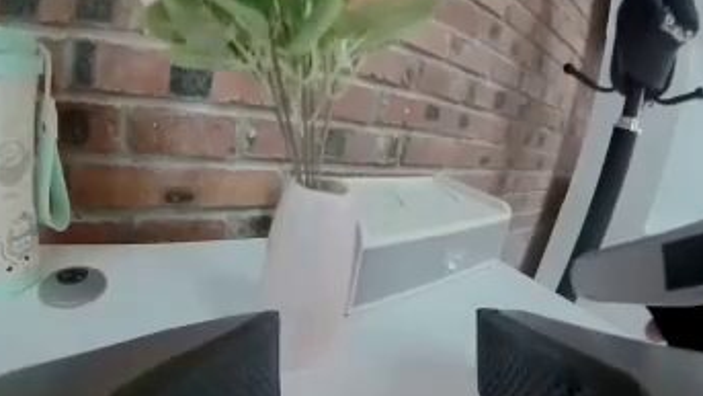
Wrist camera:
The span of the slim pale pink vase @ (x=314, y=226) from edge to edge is 5 cm.
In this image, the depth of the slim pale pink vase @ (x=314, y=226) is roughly 16 cm.
